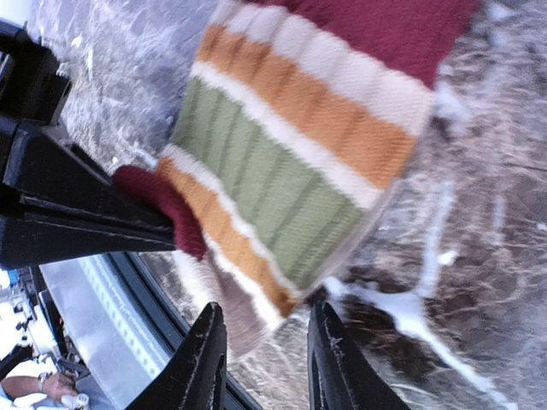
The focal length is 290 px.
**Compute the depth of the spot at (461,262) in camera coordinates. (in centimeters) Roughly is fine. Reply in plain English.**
The range from the camera to the spot at (461,262) is 7 cm.

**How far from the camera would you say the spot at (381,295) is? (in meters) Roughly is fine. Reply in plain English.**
In camera coordinates, the spot at (381,295) has a depth of 0.09 m.

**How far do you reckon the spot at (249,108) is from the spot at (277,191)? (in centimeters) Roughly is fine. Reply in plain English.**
Taking depth into account, the spot at (249,108) and the spot at (277,191) are 3 cm apart.

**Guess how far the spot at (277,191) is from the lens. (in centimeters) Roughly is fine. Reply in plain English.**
Relative to the camera, the spot at (277,191) sits at a depth of 9 cm.

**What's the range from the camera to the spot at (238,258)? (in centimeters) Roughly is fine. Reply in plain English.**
The estimated depth of the spot at (238,258) from the camera is 11 cm.

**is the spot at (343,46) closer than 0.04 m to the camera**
No.

